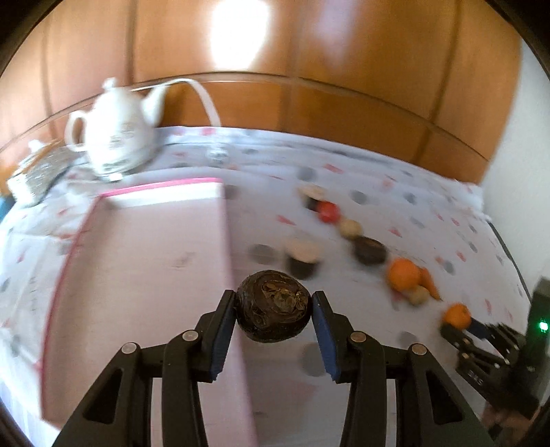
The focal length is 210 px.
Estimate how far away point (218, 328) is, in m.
0.082
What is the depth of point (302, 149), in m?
0.428
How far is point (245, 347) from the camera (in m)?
0.156
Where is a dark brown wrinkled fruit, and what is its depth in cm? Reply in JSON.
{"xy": [273, 306], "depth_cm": 10.8}
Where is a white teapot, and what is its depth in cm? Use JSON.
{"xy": [115, 139], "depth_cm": 25.8}
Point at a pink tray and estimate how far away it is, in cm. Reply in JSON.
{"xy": [144, 261], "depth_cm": 19.6}
